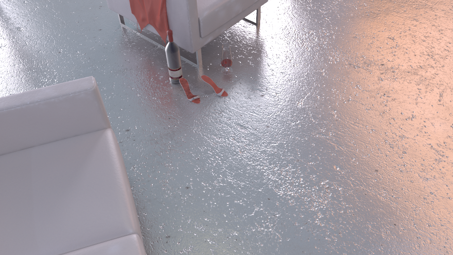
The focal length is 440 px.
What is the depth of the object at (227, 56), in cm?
334.6
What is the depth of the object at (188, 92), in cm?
322.9
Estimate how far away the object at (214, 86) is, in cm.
326.0
